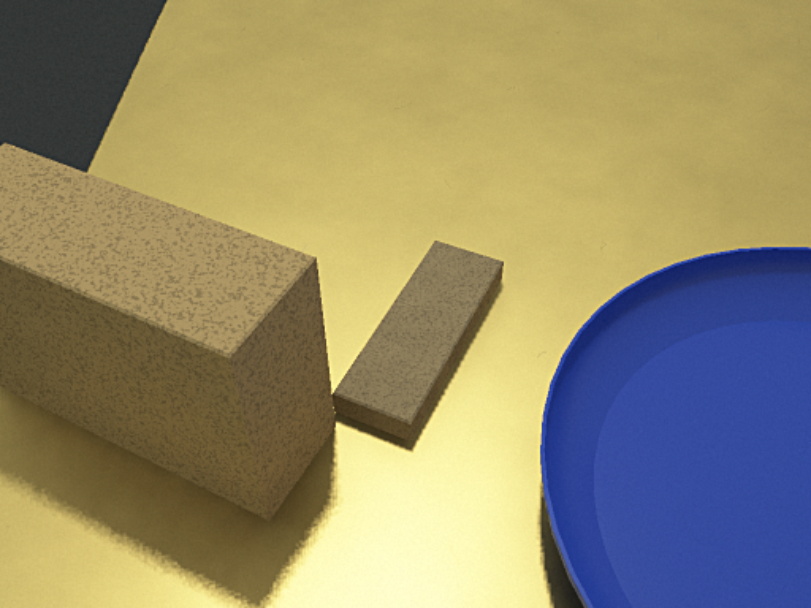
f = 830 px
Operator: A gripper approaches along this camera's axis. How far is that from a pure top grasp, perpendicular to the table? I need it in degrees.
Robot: 44
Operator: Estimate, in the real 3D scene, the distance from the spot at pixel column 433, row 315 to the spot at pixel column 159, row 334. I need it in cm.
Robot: 12.8
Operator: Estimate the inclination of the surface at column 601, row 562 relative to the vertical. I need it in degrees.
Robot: 62
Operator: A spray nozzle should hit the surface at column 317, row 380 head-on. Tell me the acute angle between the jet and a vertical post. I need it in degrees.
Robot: 90
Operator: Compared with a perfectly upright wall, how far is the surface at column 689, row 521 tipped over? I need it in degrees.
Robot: 90
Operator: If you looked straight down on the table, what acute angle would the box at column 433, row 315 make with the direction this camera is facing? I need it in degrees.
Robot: 26
